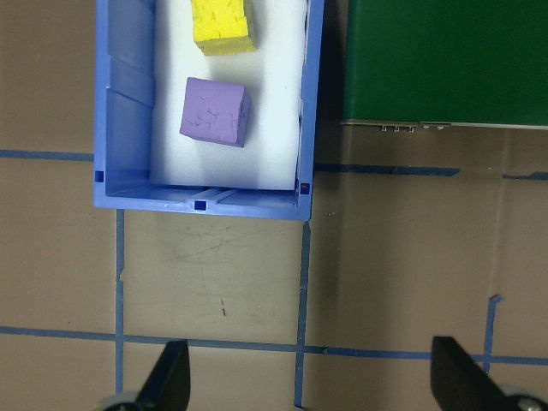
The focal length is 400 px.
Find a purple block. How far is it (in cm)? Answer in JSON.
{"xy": [216, 111], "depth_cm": 43.1}
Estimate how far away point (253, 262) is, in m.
0.562
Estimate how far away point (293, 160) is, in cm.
47.8
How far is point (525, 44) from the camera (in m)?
0.416
